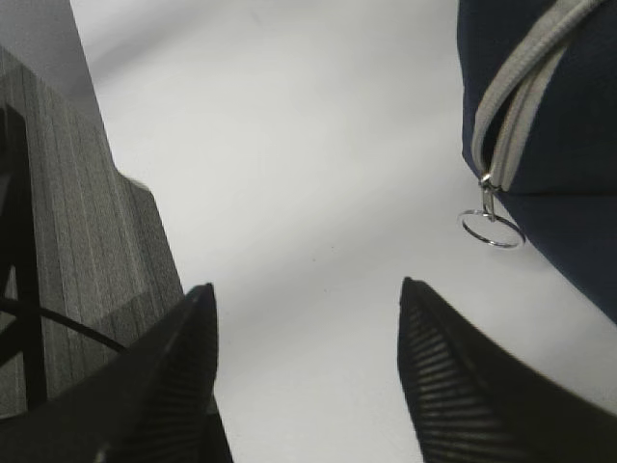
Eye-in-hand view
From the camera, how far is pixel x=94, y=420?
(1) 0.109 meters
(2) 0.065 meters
(2)
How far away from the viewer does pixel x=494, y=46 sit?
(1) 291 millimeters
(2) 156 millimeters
(2)
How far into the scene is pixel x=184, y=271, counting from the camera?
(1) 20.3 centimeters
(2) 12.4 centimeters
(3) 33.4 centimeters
(3)
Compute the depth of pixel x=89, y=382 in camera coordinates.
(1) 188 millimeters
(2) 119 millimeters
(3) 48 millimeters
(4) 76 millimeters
(4)
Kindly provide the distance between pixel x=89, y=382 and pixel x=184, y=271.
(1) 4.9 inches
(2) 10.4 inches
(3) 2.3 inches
(2)
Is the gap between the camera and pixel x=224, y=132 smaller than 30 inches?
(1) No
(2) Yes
(2)
